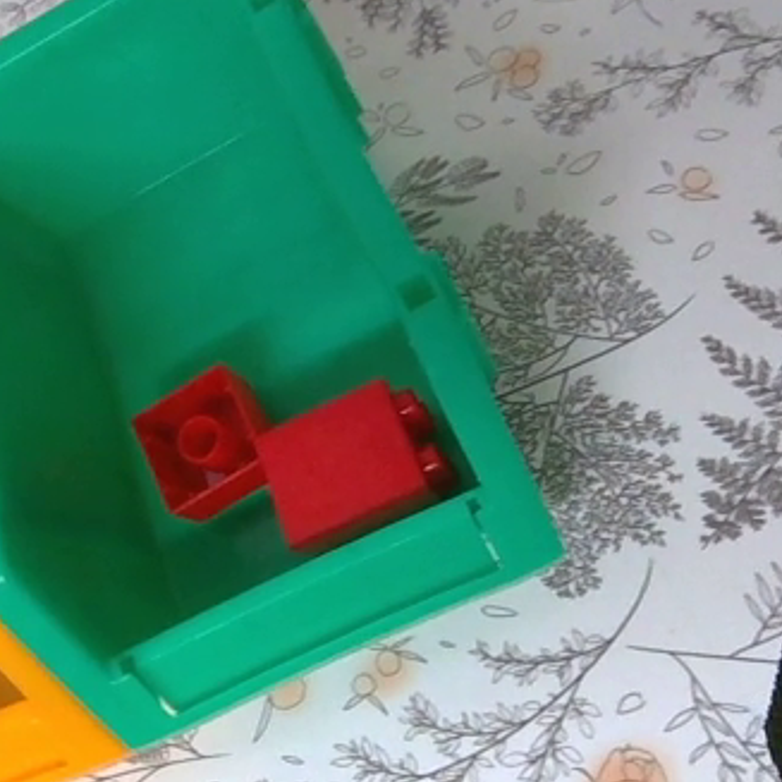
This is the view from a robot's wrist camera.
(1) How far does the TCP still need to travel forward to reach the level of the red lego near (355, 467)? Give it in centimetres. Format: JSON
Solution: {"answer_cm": 12.9}
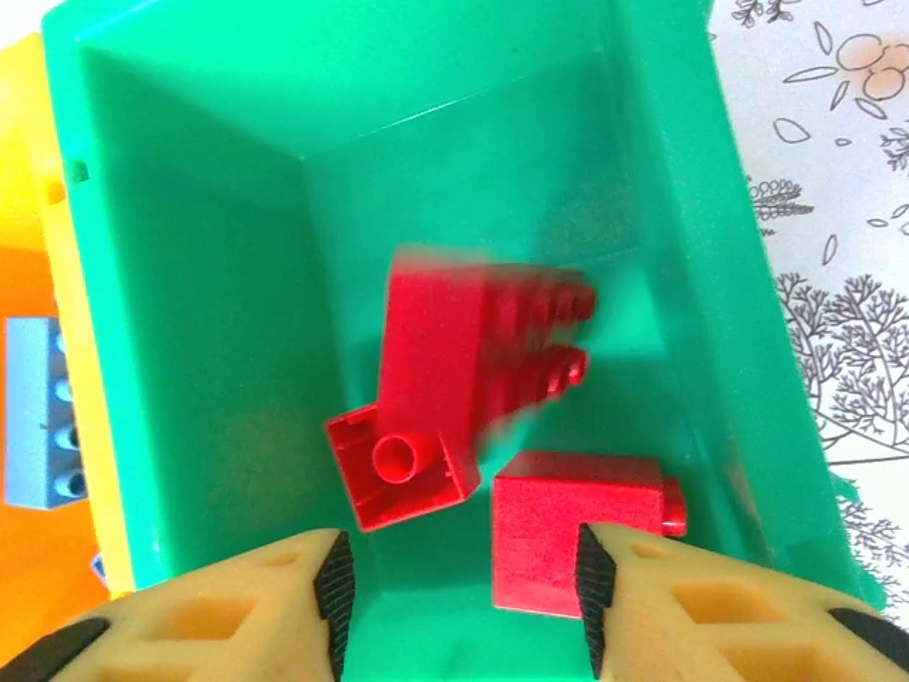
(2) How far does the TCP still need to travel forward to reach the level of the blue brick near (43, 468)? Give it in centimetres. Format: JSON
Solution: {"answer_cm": 7.6}
